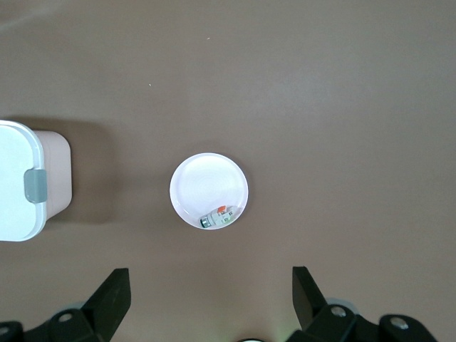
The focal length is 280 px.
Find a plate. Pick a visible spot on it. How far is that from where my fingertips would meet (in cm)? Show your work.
Where the fingertips would meet: pixel (211, 272), depth ≈ 16.4 cm
Plate: pixel (208, 182), depth ≈ 65.3 cm
Forward = object depth − fingertip depth = 65.3 − 16.4 = 48.9 cm
Right of the fingertips ≈ -4.0 cm
Down from the fingertips ≈ -3.6 cm
Total distance = √(forward² + right² + down²) = √(48.9² + (-4.0)² + (-3.6)²) = 49.2 cm
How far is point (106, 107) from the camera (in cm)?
64.6
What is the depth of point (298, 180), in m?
0.65
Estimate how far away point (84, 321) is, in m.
0.10
